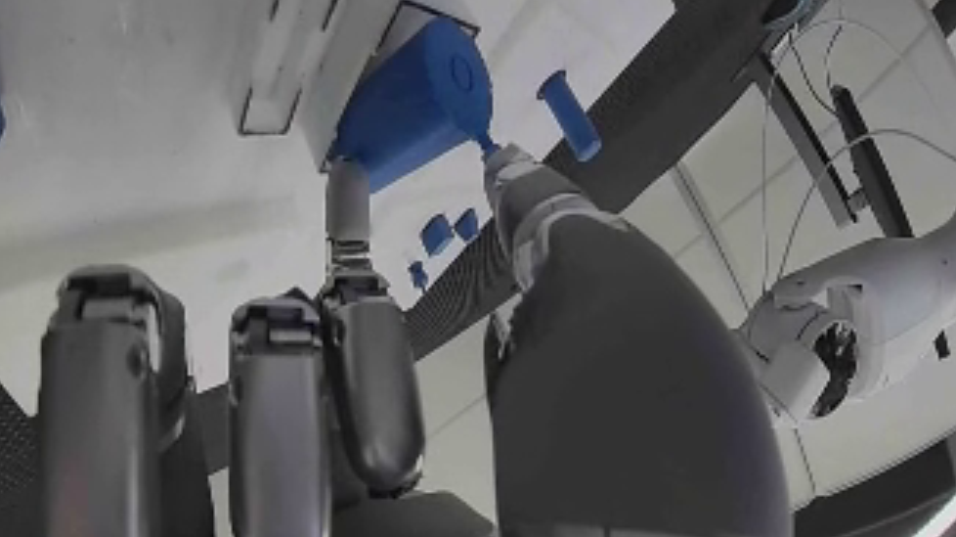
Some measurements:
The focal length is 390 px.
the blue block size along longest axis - 5 cm
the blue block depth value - 12 cm
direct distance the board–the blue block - 4 cm
